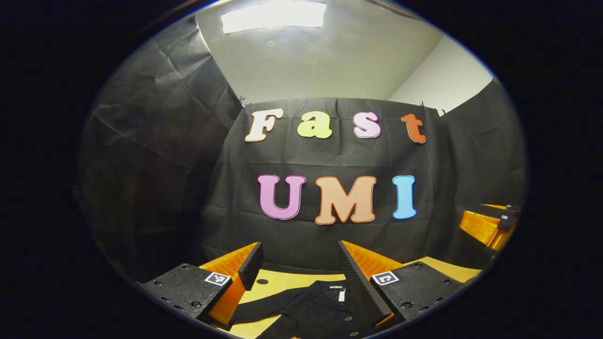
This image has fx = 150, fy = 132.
Report the depth value at the black cloth wall at (330, 159).
88.1 cm
What depth does the camera see the spot at (200, 105) at?
64.0 cm
Give me the range from the camera to the spot at (422, 210).
62.4 cm
When you look at this photo, can you tell me which of the two, the spot at (248, 85) or the spot at (407, 91), is positioned farther away from the camera that took it?
the spot at (248, 85)
Ranking the spot at (195, 146) and the spot at (295, 283) by distance from the camera, which comes out farther?
the spot at (195, 146)
